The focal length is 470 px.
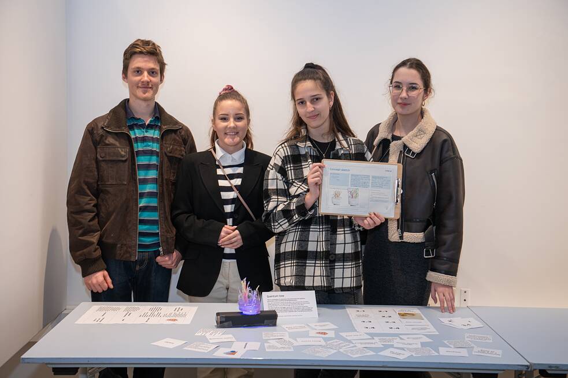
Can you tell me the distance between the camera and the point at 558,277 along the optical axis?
377 centimetres

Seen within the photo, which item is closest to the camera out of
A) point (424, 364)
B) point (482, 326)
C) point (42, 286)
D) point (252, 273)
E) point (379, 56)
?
point (424, 364)

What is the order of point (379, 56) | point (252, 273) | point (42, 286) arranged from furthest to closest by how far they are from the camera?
point (379, 56)
point (42, 286)
point (252, 273)

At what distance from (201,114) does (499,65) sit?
2.36 metres

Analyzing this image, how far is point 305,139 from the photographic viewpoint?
2434 mm

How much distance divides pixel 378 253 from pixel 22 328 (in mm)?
2167

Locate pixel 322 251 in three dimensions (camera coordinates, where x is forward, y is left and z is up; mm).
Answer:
(2320, -192, -312)

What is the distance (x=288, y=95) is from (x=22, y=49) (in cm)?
184

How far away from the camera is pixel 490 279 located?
377cm

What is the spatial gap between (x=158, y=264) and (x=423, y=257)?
58.3 inches

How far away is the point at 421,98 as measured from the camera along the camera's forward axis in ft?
8.07

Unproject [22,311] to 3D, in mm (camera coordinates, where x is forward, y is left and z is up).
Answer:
(2824, 1576, -743)

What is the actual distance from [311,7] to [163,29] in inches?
45.3

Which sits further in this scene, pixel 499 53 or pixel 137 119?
pixel 499 53

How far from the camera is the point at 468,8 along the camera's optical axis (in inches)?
143

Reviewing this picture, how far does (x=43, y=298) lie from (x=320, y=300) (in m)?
1.94

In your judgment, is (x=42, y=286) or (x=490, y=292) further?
(x=490, y=292)

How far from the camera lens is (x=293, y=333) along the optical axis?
204 centimetres

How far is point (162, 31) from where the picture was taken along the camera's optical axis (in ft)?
11.8

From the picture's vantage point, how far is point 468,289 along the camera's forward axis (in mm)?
3768

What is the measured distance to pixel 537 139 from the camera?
370 centimetres

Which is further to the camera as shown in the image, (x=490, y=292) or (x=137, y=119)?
(x=490, y=292)

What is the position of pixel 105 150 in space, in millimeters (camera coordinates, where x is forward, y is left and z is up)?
(2623, 1001, 214)
